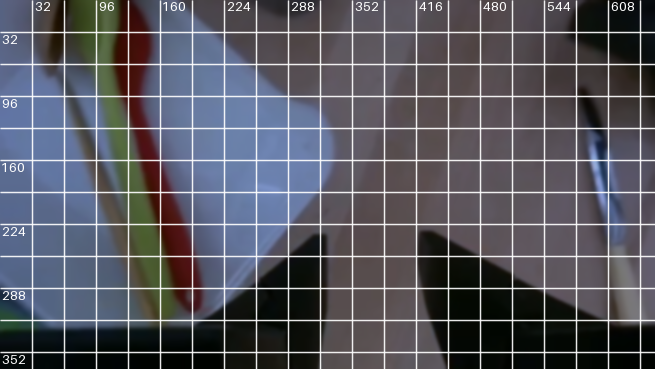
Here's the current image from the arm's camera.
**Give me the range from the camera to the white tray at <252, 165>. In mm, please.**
237 mm

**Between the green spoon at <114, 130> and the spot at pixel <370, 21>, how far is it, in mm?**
167 mm

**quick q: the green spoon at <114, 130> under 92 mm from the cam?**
no

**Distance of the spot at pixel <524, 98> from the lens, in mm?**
246 mm

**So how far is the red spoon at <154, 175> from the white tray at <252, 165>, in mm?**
57 mm

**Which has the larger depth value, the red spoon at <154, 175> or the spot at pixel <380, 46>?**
the spot at pixel <380, 46>

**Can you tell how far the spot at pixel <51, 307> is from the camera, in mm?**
226 mm

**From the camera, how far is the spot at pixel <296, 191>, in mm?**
238 mm

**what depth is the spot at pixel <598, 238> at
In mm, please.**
245 mm

